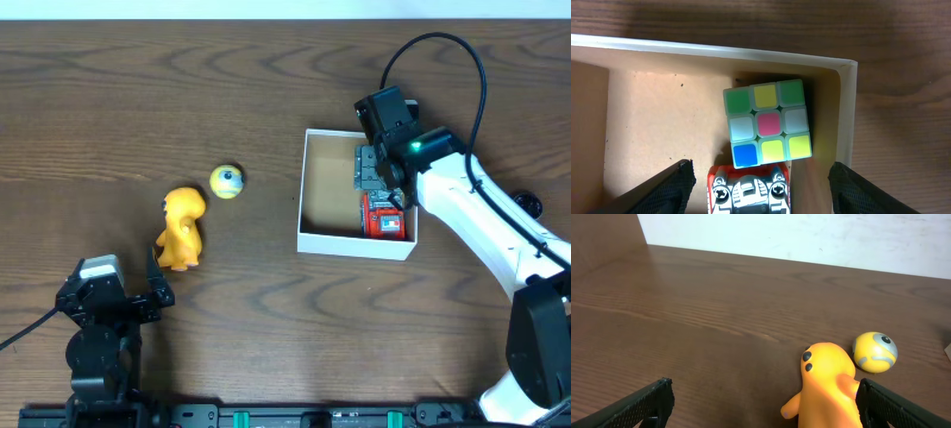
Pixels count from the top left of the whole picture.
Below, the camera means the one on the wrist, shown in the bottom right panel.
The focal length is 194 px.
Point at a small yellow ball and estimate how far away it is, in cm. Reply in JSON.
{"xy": [875, 352], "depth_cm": 25.3}
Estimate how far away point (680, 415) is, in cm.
22.9
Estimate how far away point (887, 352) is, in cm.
25.0
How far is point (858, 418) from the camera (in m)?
0.173
